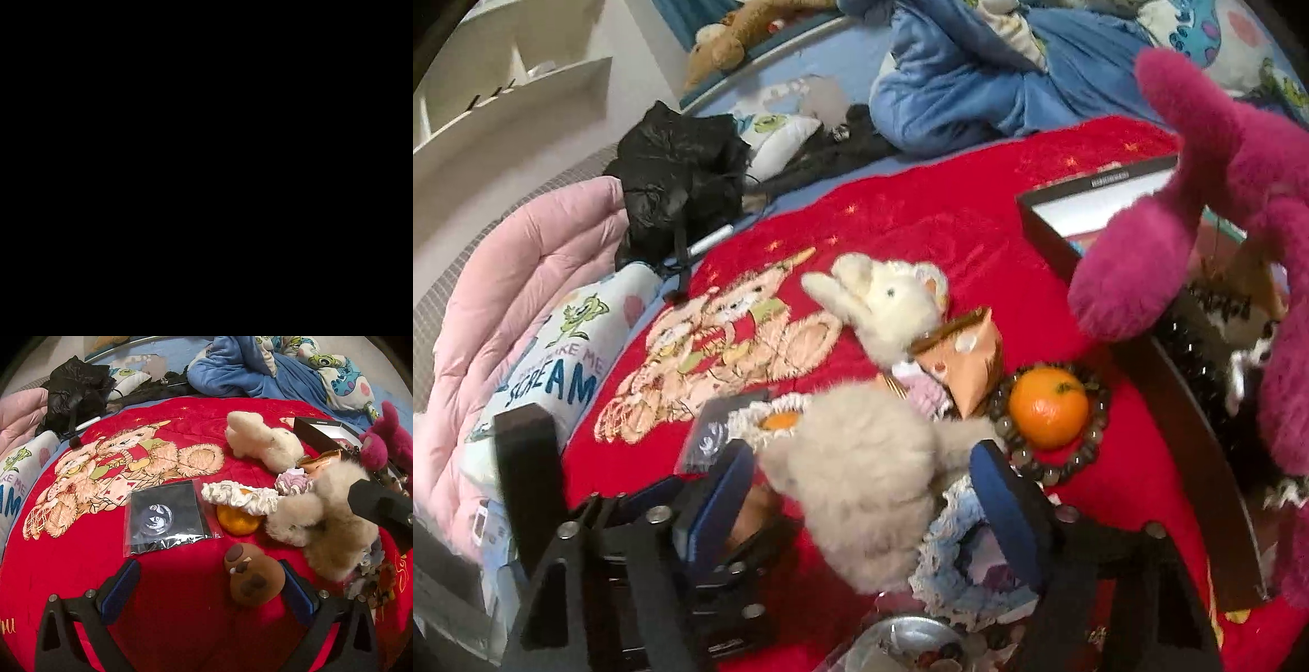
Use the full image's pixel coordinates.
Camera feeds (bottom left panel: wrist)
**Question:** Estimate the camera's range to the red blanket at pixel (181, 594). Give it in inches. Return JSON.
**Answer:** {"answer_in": 3.7}

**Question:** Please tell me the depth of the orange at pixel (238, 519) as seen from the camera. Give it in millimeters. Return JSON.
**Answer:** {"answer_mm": 116}

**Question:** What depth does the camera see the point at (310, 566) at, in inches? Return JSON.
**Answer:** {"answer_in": 4.0}

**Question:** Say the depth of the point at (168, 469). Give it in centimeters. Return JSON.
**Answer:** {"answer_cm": 18.7}

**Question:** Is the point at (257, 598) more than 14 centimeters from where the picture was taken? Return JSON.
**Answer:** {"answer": false}

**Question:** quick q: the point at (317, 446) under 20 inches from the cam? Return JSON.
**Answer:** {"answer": true}

